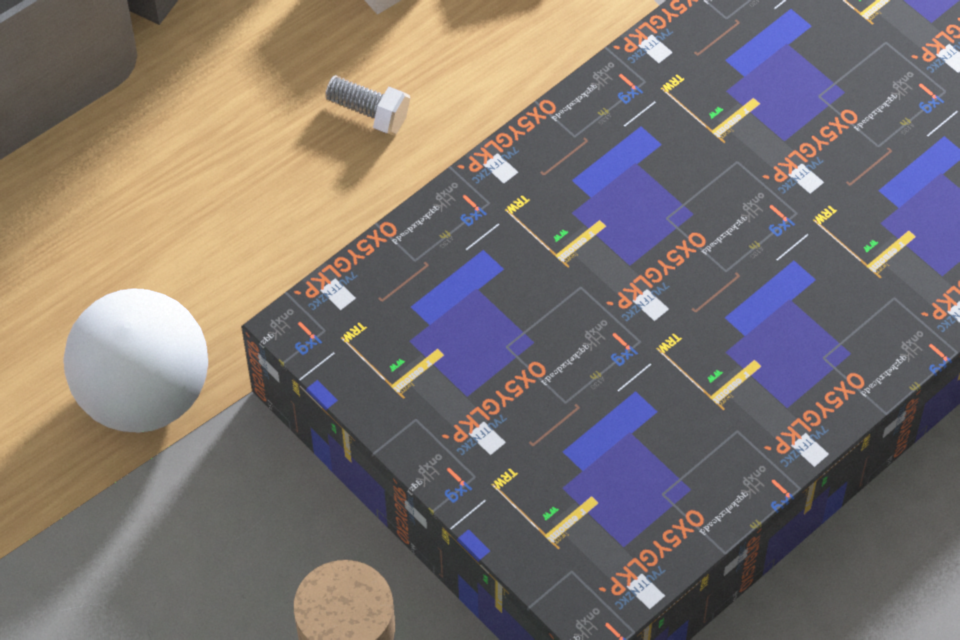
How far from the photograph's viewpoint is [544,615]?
3.410 ft

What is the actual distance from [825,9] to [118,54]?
302 mm

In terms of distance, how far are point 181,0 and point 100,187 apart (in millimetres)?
103

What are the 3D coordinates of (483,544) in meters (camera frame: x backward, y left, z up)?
(-1.054, -0.001, -0.084)

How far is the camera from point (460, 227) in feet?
3.688

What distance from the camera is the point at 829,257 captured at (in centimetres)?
111.5

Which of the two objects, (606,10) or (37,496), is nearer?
(37,496)

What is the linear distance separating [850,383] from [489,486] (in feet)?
0.479

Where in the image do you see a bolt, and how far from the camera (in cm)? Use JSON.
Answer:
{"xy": [371, 103], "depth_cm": 120.5}

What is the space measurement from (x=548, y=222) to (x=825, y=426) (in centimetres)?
14.0

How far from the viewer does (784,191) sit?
3.711 ft

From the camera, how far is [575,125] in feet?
3.767

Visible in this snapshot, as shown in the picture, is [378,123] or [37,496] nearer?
[37,496]

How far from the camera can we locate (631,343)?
1.097m

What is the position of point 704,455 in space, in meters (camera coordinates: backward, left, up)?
(-1.072, -0.085, -0.052)

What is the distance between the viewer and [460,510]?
106.1 cm

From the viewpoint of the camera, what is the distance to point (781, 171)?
3.727ft
